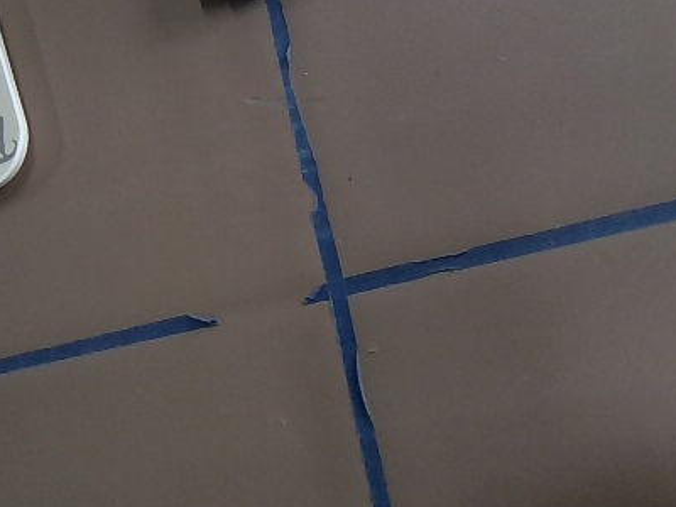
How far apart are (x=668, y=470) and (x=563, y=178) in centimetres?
15.0

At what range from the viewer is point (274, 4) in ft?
1.477

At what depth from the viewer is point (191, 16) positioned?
46.2cm

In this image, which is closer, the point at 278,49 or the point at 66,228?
the point at 278,49

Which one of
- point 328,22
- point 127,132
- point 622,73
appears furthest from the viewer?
point 127,132

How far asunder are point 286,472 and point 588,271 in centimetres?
19.5

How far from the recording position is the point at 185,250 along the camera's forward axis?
1.508ft

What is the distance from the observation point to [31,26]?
0.489 metres

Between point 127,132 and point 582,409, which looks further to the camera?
point 127,132

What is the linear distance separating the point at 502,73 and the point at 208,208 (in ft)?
0.595

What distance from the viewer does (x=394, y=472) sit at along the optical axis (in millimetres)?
427

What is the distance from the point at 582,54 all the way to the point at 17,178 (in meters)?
0.345

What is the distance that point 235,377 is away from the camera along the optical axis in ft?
1.476

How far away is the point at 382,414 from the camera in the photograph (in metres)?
0.429

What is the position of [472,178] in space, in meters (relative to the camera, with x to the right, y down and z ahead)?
(0.071, -0.040, 0.421)

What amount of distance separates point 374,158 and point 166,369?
17.4cm

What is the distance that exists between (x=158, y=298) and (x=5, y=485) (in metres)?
0.158

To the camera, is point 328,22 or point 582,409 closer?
point 582,409

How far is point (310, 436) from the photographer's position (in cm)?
43.8

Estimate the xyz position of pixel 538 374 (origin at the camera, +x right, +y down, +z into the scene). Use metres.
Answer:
(0.101, 0.061, 0.411)

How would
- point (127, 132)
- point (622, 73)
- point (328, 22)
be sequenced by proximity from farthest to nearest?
1. point (127, 132)
2. point (328, 22)
3. point (622, 73)

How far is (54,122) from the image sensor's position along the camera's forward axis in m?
0.483

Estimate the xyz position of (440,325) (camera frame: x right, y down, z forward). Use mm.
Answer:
(54, 38, 423)
